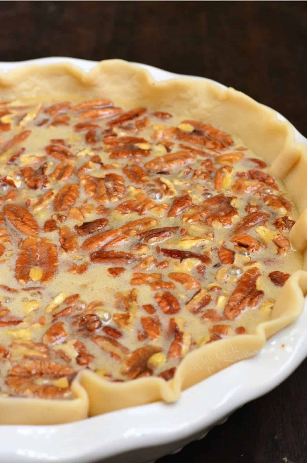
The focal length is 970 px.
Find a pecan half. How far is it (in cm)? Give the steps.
Position in the image: (243, 294)
Edges: (228, 319), (258, 269)
Size in pixels = √((258 − 228)² + (319 − 269)²) = 58 px
Actual size ≈ 3.0 cm
Distance = focal length × actual size / size in pixels = 970 × 3.0 / 58 = 50.2 cm
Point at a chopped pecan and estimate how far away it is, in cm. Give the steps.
Position in the image: (40, 370)
Edges: (9, 370), (73, 370)
Size in pixels = 73 − 9 = 64 px
Actual size ≈ 3.0 cm
Distance = focal length × actual size / size in pixels = 970 × 3.0 / 64 = 45.5 cm
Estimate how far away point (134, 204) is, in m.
0.567
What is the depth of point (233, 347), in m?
0.458
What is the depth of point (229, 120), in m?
0.640
